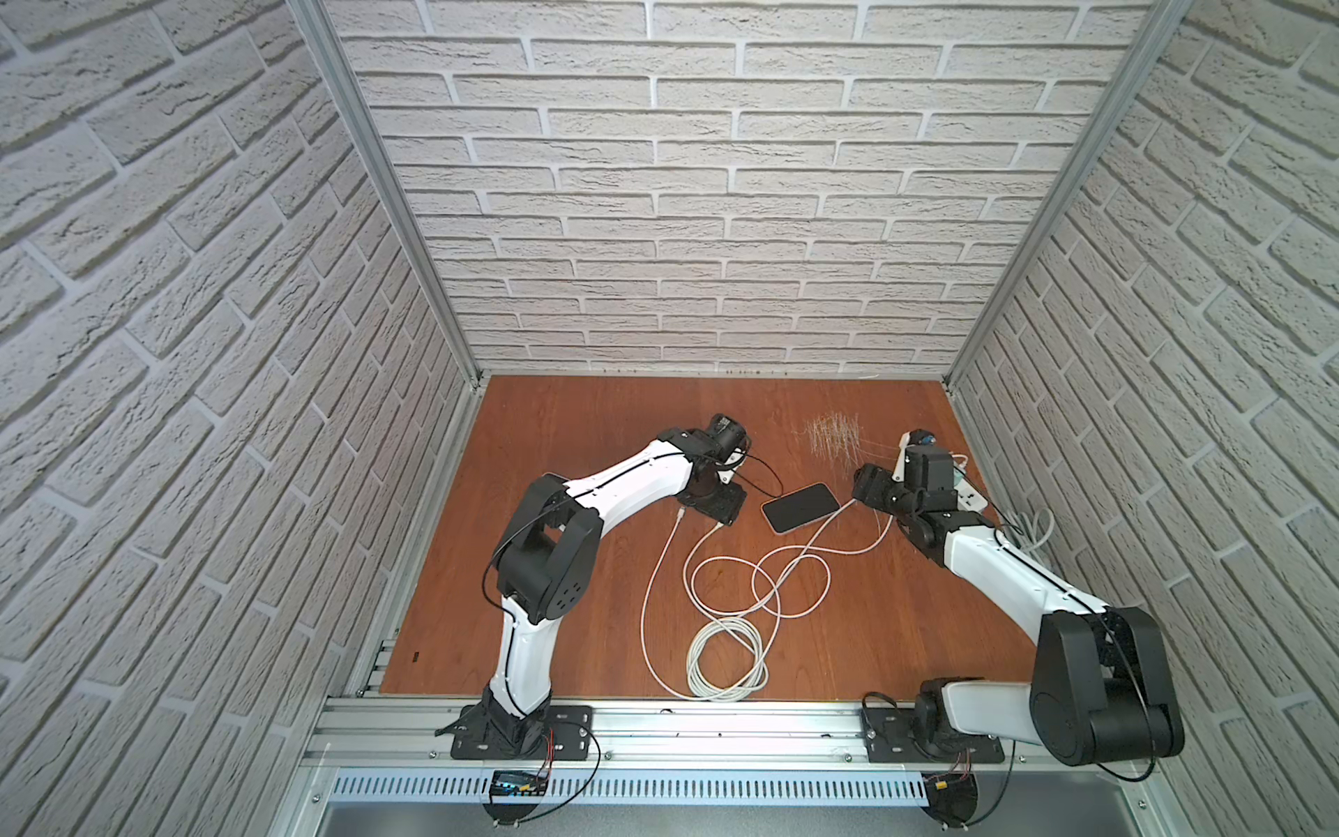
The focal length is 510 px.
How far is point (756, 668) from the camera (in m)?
0.799
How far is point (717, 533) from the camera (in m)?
0.970
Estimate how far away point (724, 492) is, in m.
0.837
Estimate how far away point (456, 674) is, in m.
0.810
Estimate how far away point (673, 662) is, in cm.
82.0
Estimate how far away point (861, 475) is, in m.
0.842
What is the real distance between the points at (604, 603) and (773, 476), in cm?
37.6
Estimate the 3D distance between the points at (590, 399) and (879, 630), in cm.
76.2
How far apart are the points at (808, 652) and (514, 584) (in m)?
0.532
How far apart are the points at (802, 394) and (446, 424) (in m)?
0.833
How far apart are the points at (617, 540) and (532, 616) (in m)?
0.431
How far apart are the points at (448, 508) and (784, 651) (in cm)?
69.1
